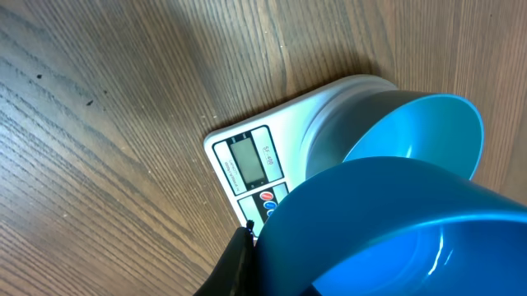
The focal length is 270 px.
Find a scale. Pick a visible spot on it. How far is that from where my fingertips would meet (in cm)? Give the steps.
Where the fingertips would meet: at (261, 243), depth ≈ 9.5 cm
Scale: at (273, 149), depth ≈ 26.1 cm
Forward = object depth - fingertip depth = 26.1 - 9.5 = 16.6 cm
Right of the fingertips ≈ 1.0 cm
Down from the fingertips ≈ -3.3 cm
Distance = √(forward² + right² + down²) = √(16.6² + 1.0² + (-3.3)²) = 17.0 cm
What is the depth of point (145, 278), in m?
0.306
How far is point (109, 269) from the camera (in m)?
0.282
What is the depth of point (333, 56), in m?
0.262
